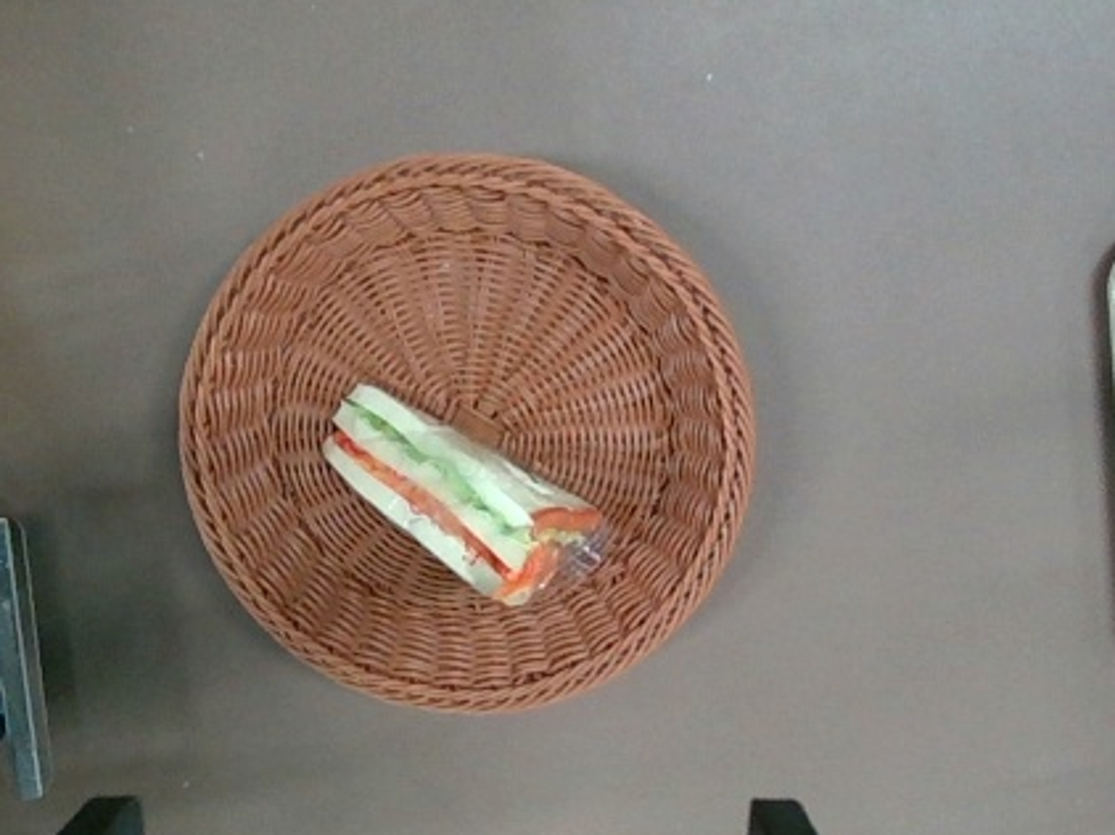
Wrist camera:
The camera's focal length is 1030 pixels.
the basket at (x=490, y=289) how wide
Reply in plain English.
It measures about 290 millimeters.
